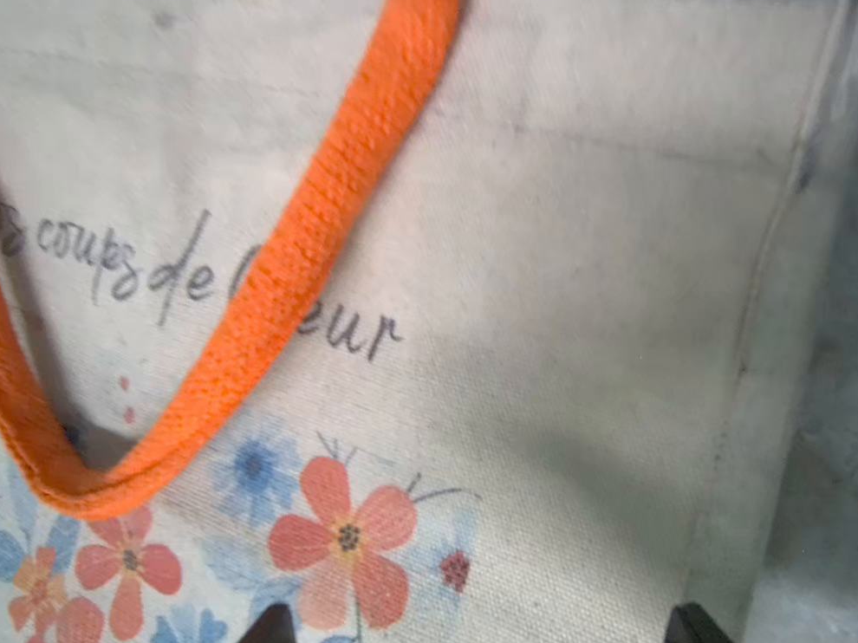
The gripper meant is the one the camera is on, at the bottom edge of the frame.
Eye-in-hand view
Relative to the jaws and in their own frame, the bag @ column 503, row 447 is 0.7 cm right, 0.4 cm up and 4.0 cm forward.
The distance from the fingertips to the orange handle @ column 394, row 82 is 10.1 cm.
